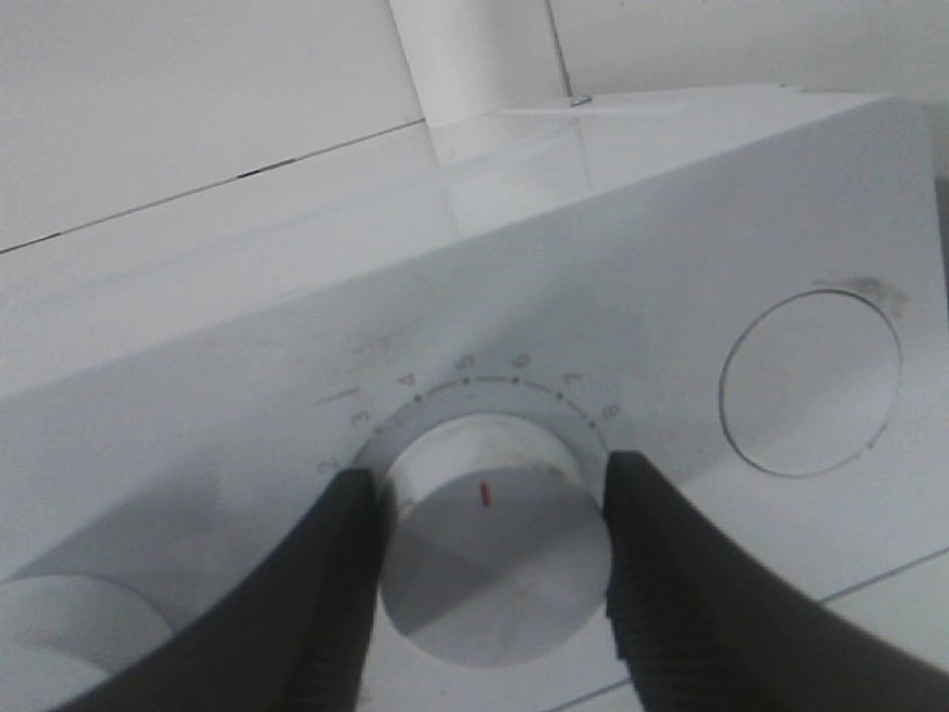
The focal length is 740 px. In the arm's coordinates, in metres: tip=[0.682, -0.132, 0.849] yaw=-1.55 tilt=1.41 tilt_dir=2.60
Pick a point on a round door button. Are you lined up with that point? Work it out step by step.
Round door button: at (813, 383)
Going straight down, the gripper lands at: (476, 520)
Offset right in the image: about -0.005 m, after correcting for the viewing angle (in raw pixels, the point is right of the landing spot)
Offset up in the image: about -0.008 m, after correcting for the viewing angle (in raw pixels, the point is above the landing spot)
Image right, in the arm's axes = (cos(yaw), sin(yaw)) = (cos(-1.55), sin(-1.55)) = (0.021, -1.000)
Image up, in the arm's axes = (-sin(yaw), cos(yaw)) = (1.000, 0.021)
Move = offset right * image right + offset up * image up = -0.005 * (0.021, -1.000) + (-0.008) * (1.000, 0.021) = (-0.008, 0.005) m
Goal = tip + move = (0.682, -0.132) + (-0.008, 0.005) = (0.674, -0.127) m
Length of the move = sqrt((-0.008)^2 + 0.005^2) = 0.009 m
Lined up (within 0.02 m)? 0.009 < 0.02, so yes
